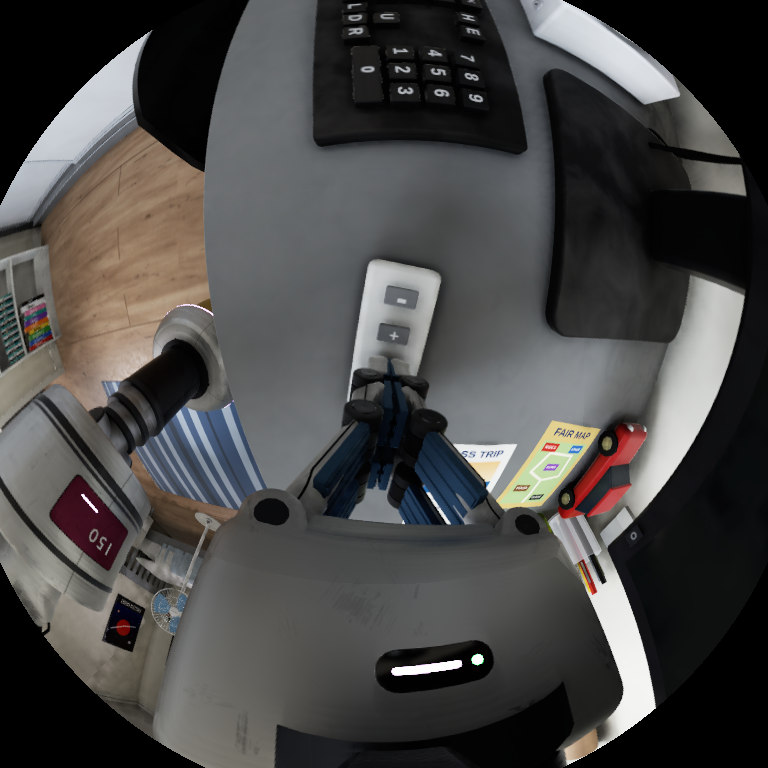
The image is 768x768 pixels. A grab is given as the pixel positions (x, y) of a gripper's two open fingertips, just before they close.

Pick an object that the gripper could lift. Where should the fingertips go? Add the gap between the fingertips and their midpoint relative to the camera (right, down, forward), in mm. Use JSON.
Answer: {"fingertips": [[389, 44], [393, 7]], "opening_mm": 59, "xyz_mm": [5, -248, 40]}

